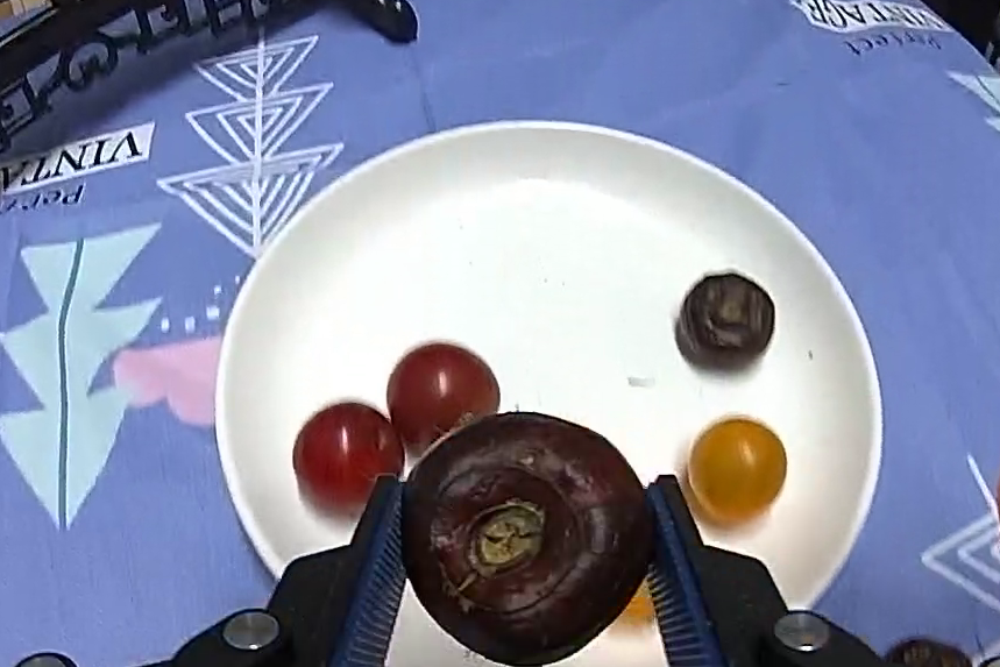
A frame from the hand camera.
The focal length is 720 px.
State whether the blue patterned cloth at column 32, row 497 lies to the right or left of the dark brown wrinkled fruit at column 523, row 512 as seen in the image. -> left
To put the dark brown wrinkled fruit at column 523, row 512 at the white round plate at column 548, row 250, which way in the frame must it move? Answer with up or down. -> up
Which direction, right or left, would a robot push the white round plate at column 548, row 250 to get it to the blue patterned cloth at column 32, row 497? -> left
